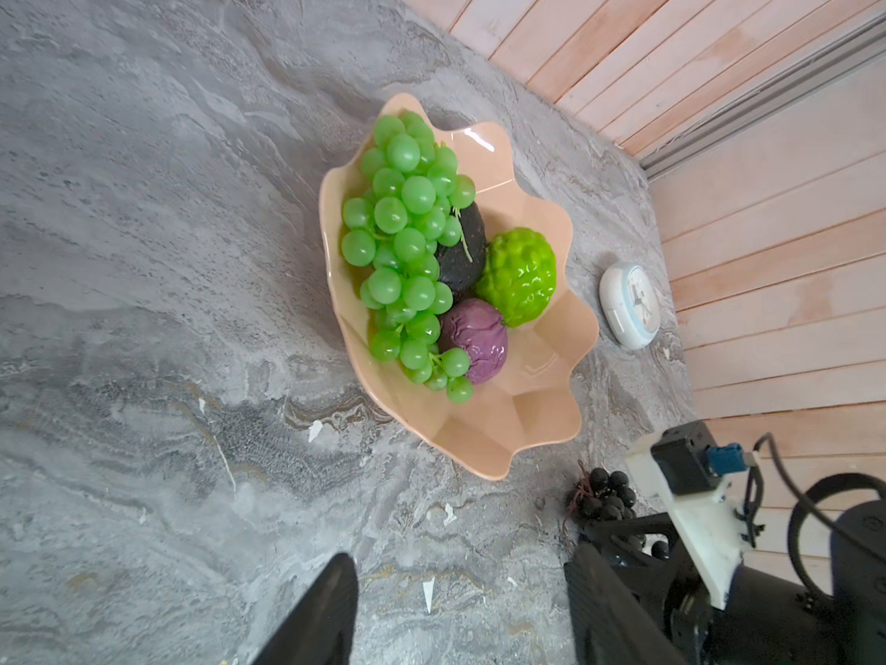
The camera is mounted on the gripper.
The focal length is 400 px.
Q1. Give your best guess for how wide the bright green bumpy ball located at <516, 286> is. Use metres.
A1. 0.063

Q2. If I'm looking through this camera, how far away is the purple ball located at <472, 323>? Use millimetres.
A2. 281

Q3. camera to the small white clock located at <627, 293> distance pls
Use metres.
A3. 0.491

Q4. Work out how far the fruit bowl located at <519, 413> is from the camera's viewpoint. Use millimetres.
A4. 319

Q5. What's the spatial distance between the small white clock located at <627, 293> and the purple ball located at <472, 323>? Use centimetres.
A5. 28.9

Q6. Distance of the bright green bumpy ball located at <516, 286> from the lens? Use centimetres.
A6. 30.0

